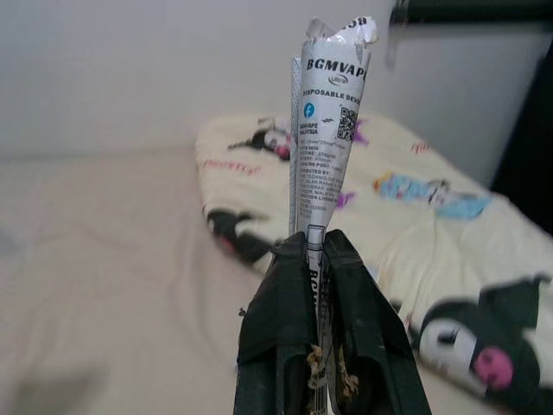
### pixel x=155, y=150 or the crumpled silver packet at x=327, y=112 nearer to camera
The crumpled silver packet at x=327, y=112.

### pixel x=276, y=284 or pixel x=270, y=196 nearer to camera
Pixel x=276, y=284.

### pixel x=113, y=383 or pixel x=195, y=22 nearer to camera
Pixel x=113, y=383.

### pixel x=342, y=239 or pixel x=82, y=201 nearer to camera
Pixel x=342, y=239.

### How long would a straight line from the crumpled silver packet at x=327, y=112 to pixel x=270, y=196 be?
61.4cm.

